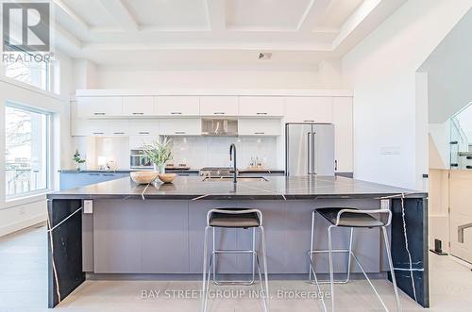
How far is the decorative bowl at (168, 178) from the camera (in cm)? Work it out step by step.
Edge pixels: (157, 177), (176, 177)
Physical size: about 18.6 cm
Apparent size = 176 - 157 = 19 px
Focal length: about 270 px
Depth = focal length * physical size / apparent size = 270 * 18.6 / 19 = 264.3 cm
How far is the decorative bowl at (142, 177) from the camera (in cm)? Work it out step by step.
Edge pixels: (130, 177), (157, 176)
Physical size: about 25.5 cm
Apparent size = sqrt((157 - 130)^2 + (177 - 176)^2) = 27 px
Depth = focal length * physical size / apparent size = 270 * 25.5 / 27 = 255.0 cm
